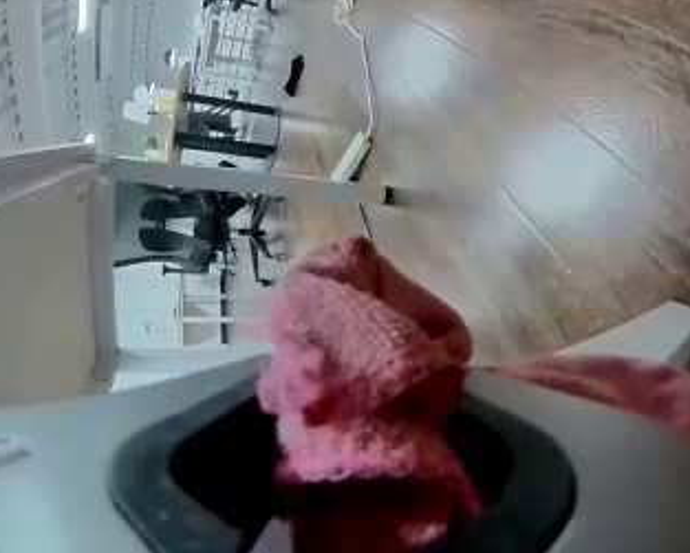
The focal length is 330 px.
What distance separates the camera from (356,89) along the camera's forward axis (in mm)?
1042

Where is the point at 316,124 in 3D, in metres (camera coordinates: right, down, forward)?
(-0.135, -0.690, 1.403)

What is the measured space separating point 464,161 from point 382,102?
1.378 feet

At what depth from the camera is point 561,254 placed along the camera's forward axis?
0.448m

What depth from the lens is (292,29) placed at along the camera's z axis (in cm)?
194.3

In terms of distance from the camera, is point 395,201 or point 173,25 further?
point 173,25

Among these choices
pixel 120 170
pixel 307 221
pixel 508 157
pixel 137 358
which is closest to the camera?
pixel 508 157

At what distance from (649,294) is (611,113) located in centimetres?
24.6

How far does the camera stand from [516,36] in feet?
1.483

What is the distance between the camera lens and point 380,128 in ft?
2.989

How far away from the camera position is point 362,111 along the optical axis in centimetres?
99.8

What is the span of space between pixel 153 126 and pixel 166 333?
2.945m

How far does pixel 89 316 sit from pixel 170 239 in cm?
118.0

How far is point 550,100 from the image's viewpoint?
1.394 ft

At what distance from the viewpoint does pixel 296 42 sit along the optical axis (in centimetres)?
179.8

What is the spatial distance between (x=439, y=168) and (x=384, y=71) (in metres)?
0.433

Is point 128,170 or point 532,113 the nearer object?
point 532,113

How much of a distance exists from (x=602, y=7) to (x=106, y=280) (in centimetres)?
107.2

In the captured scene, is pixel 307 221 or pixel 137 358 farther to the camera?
pixel 307 221

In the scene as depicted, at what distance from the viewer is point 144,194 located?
1.638 m

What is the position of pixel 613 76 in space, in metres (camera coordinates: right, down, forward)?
(0.378, -0.254, 0.325)

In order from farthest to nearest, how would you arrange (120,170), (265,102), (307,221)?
(265,102)
(307,221)
(120,170)

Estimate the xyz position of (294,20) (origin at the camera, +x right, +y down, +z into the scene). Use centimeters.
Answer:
(-38.3, -182.2, 192.3)
